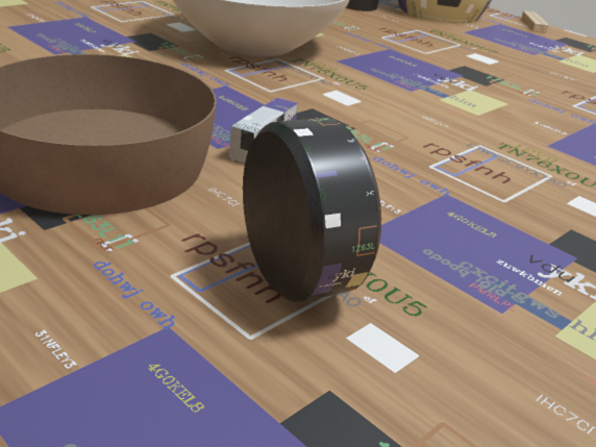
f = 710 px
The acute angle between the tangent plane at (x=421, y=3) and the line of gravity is 19 degrees.
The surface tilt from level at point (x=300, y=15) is 71 degrees.
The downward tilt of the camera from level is 31 degrees.
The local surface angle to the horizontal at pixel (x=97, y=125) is 0 degrees.
